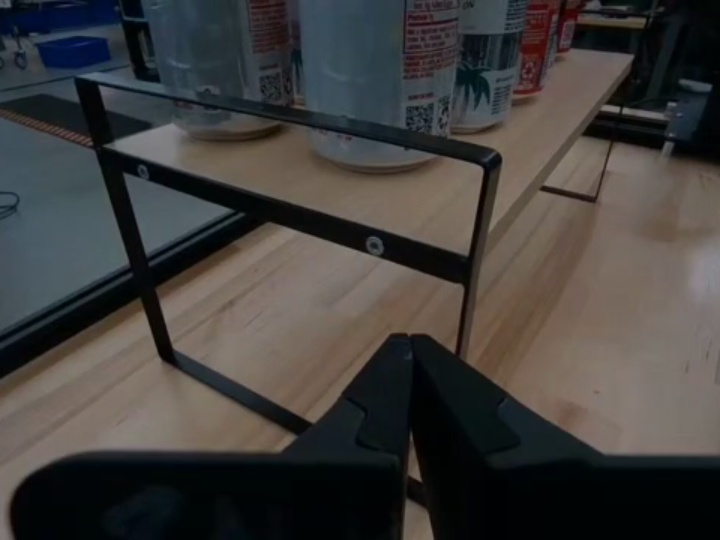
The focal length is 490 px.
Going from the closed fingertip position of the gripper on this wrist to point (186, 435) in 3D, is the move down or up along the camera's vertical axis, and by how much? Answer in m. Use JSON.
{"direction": "down", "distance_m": 0.074}

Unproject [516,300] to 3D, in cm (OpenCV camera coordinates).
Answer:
(12.1, 2.4, 37.3)

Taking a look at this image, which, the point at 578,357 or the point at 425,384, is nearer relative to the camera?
the point at 425,384

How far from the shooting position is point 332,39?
19.2 cm

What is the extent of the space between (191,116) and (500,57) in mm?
153

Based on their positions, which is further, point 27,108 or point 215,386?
point 27,108

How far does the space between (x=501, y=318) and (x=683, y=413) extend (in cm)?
12.4

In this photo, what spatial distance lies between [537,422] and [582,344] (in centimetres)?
29.5

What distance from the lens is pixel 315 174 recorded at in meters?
0.210

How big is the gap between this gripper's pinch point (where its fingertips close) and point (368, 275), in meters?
0.296

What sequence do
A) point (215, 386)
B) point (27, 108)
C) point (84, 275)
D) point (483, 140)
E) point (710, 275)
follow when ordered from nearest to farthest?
point (483, 140) → point (215, 386) → point (710, 275) → point (84, 275) → point (27, 108)

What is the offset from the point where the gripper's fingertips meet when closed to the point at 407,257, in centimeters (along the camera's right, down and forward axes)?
(0.4, -2.5, 5.9)

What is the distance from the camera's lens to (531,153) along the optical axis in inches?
9.47

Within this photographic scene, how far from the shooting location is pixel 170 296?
1.269ft

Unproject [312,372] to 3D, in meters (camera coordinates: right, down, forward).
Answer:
(-0.031, 0.067, 0.314)

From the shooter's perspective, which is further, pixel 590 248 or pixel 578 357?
pixel 590 248

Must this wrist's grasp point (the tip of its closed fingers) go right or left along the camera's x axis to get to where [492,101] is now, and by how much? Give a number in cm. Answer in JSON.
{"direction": "right", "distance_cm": 5.8}

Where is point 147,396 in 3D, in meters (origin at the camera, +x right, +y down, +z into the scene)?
(-0.131, 0.079, 0.301)

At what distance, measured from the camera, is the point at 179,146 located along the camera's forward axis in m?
0.243

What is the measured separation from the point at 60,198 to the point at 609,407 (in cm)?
259.5

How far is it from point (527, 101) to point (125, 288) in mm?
327

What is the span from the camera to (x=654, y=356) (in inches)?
12.55

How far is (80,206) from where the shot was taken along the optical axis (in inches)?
87.64

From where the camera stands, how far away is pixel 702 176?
0.560m

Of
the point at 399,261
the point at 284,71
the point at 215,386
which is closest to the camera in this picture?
the point at 399,261

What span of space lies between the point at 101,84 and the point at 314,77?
9.8 cm

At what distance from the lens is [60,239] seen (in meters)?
1.971
